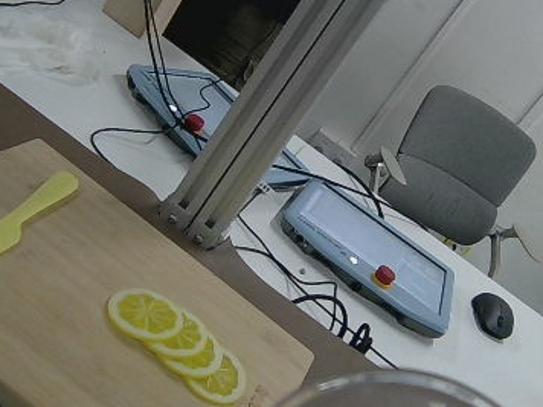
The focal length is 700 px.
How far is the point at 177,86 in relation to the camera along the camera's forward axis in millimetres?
1192

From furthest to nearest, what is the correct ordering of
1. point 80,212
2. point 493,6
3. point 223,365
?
point 493,6, point 80,212, point 223,365

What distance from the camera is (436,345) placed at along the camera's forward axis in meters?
1.048

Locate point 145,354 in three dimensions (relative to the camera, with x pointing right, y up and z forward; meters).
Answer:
(-0.092, -0.110, 0.536)

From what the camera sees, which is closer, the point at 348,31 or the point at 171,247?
the point at 348,31

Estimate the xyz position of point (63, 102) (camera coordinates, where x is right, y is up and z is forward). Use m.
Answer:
(-0.291, 0.142, 1.001)

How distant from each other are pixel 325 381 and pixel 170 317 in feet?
0.551

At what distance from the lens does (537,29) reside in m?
2.324

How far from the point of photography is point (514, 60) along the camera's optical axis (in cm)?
238.1

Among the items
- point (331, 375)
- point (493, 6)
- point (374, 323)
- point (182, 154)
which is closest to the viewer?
point (331, 375)

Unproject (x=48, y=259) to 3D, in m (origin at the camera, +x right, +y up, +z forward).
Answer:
(-0.171, -0.043, 0.558)

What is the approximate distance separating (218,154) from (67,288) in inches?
7.60

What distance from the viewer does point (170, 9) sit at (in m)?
1.351

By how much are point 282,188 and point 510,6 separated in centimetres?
156.1

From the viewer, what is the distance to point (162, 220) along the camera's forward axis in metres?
0.700

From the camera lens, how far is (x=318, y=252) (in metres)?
1.032

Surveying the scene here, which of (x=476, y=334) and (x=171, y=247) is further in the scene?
(x=476, y=334)

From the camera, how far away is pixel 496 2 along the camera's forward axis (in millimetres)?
2329

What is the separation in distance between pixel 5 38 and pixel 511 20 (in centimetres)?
182.3

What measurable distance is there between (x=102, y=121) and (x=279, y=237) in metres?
0.304

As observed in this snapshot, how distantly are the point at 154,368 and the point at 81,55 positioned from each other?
68.0 cm

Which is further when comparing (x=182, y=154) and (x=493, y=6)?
(x=493, y=6)

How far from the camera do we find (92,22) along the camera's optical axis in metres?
1.276
